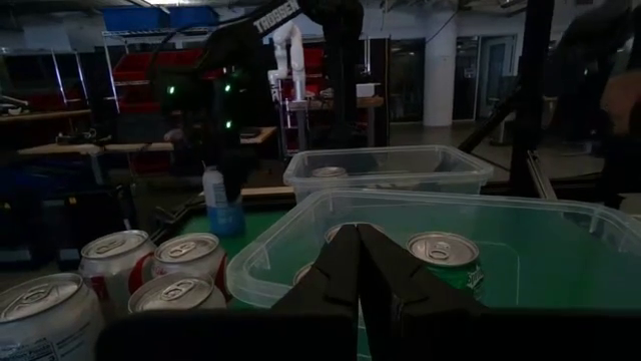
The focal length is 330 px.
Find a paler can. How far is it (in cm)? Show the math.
Location: (178, 291)
Opposite edges: (134, 293), (217, 289)
Apparent size = sqrt((217 - 134)^2 + (293 - 289)^2) = 83 px
Actual size ≈ 5.6 cm
Distance from the camera = focal length * actual size / apparent size = 330 * 5.6 / 83 = 22.3 cm
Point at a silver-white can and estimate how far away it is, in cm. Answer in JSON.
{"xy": [192, 254], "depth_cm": 28.0}
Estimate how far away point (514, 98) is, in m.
0.663
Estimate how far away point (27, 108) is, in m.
3.009
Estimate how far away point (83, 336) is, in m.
0.227
